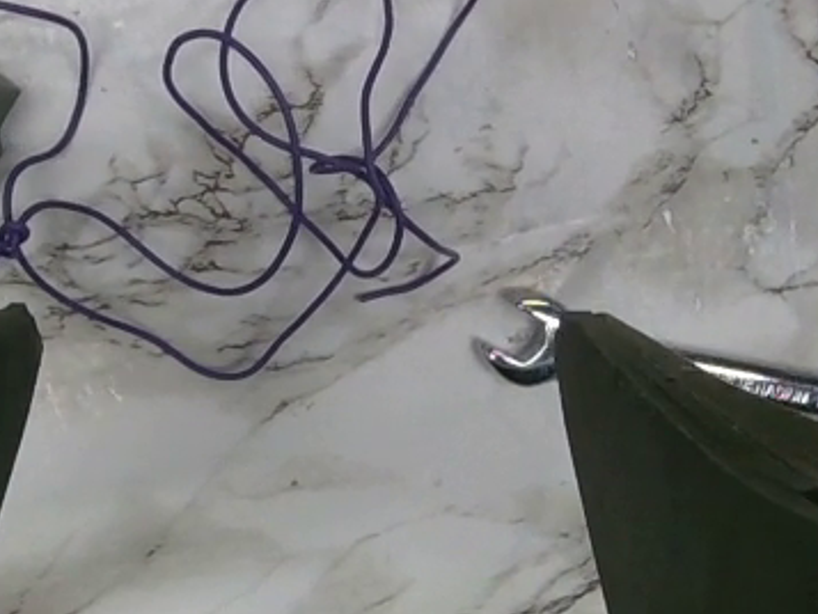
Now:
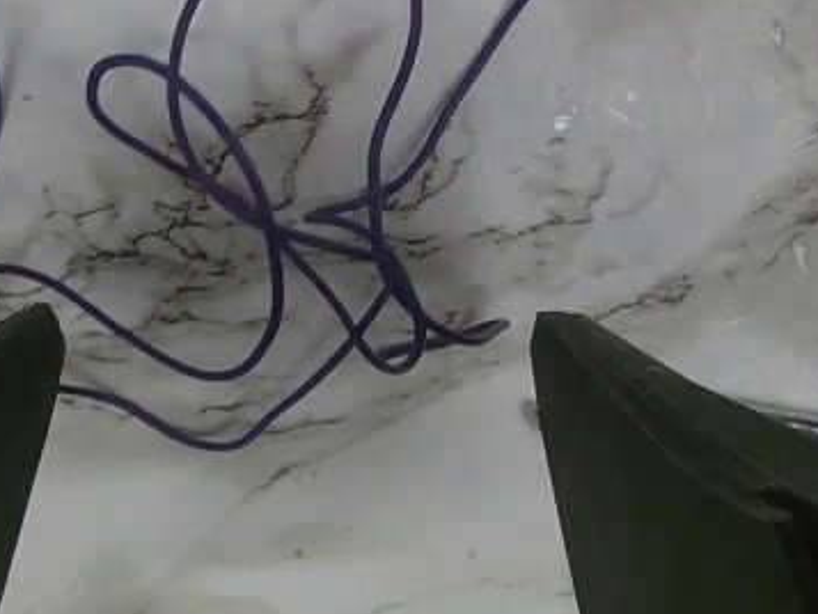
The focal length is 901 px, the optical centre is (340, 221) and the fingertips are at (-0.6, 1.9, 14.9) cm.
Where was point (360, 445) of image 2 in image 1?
[346, 380]
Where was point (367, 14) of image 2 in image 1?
[351, 33]
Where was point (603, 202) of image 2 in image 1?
[522, 175]
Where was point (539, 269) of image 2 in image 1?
[478, 227]
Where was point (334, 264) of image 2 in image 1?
[327, 222]
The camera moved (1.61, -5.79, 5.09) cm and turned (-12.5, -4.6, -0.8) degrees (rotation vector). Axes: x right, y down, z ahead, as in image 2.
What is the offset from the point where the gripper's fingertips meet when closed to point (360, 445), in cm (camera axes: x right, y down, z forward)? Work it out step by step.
Same point in image 1: (346, 380)
Lens distortion: small
Without the rotation = (346, 380) rotated by (12.5, 4.6, 0.8) degrees = (417, 182)
Parallax in y = 182 - 445 = -263 px
Pixels from centre = 182 - 221 = -39 px
Depth = (focal length * move down - pixels from centre * move ahead) / parallax = (901 * (-5.79) - (-39) * 5.09) / (-263) = (-5216.79 - (-198.51)) / (-263) = -5018.28 / (-263) = 19.1 cm
Right of the camera = (x - centre x) * depth / focal length = (360 - 340) * 19.1 / 901 = 0.4 cm
Down from the camera = (y - centre y) * depth / focal length = (445 - 221) * 19.1 / 901 = 4.7 cm
Offset = (right, down, depth) - fingertips = (0.4, 4.7, 19.1) - (-0.6, 1.9, 14.9) = (1.0, 2.8, 4.2) cm
Between the fingers? no
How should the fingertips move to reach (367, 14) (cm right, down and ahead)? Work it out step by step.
Same point in image 1: (351, 33)
Lens distortion: small
Without the rotation = (351, 33) rotated by (12.5, 4.6, 0.8) degrees = (432, -186)
Parallax in y = -186 - 14 = -200 px
Pixels from centre = -186 - 221 = -407 px
Depth = (focal length * move down - pixels from centre * move ahead) / parallax = (901 * (-5.79) - (-407) * 5.09) / (-200) = (-5216.79 - (-2071.63)) / (-200) = -3145.16 / (-200) = 15.7 cm
Right of the camera = (x - centre x) * depth / focal length = (367 - 340) * 15.7 / 901 = 0.5 cm
Down from the camera = (y - centre y) * depth / focal length = (14 - 221) * 15.7 / 901 = -3.6 cm
Offset = (right, down, depth) - fingertips = (0.5, -3.6, 15.7) - (-0.6, 1.9, 14.9) = (1.1, -5.5, 0.8) cm
Between the fingers? no
